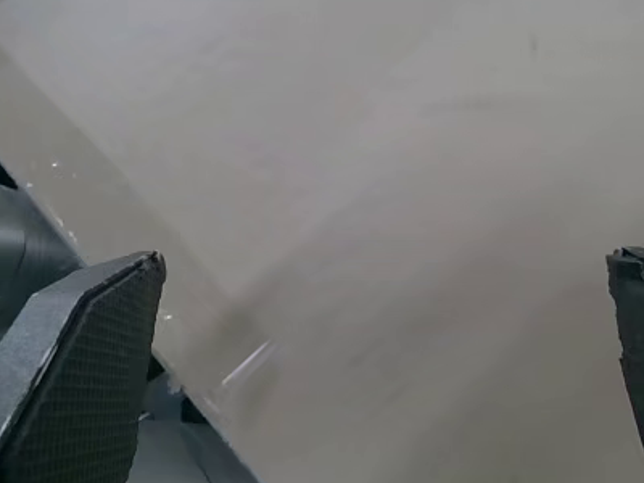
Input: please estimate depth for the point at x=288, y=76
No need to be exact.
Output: Approx. 18 cm
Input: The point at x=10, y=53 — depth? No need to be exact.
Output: Approx. 21 cm
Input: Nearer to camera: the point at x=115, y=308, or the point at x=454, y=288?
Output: The point at x=115, y=308
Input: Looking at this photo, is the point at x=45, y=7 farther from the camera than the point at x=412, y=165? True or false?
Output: True
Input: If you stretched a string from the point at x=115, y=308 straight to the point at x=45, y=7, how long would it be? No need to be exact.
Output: Approx. 17 cm
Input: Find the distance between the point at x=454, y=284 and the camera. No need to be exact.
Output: Approx. 14 cm
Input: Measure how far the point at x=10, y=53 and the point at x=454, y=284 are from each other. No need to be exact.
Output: Approx. 16 cm
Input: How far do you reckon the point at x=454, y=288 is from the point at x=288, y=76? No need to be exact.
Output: Approx. 8 cm
